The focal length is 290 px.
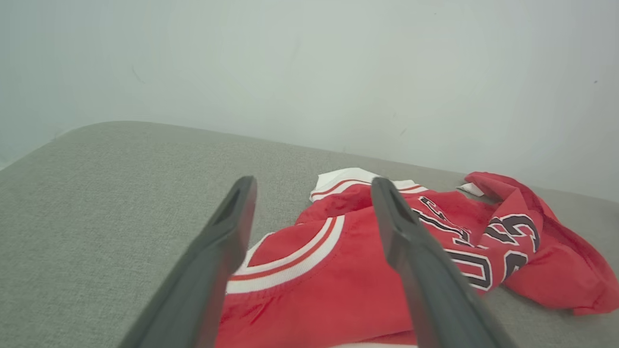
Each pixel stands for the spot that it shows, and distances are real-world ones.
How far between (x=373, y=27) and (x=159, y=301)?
606 millimetres

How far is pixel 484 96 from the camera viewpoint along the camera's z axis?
2.046ft

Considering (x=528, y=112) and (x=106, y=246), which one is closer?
(x=106, y=246)

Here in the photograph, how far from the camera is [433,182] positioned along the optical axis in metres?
0.442

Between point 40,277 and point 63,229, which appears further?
point 63,229

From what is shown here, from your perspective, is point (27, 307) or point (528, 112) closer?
point (27, 307)

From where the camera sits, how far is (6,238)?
221 mm

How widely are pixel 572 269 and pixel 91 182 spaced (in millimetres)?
490

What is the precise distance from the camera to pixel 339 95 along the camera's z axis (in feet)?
2.016

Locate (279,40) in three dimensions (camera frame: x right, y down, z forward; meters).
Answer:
(-0.057, -0.265, 0.562)

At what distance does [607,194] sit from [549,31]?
51.5 cm

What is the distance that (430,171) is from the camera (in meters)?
0.490

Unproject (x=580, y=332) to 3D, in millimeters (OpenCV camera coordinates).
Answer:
(242, 141, 242)

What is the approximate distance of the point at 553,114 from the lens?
64.7 cm

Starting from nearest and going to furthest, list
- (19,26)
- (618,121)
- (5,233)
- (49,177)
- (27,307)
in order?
(27,307) < (5,233) < (49,177) < (19,26) < (618,121)

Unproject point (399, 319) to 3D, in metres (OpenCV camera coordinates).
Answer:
(0.060, 0.095, 0.186)

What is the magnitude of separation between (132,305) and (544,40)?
804mm

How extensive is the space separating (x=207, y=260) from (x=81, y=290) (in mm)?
194

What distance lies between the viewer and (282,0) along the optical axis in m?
0.531

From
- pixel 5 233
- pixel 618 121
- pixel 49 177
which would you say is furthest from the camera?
pixel 618 121

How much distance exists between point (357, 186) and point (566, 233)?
0.856ft

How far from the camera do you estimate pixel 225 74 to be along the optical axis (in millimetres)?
587

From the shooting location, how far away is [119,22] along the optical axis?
536mm
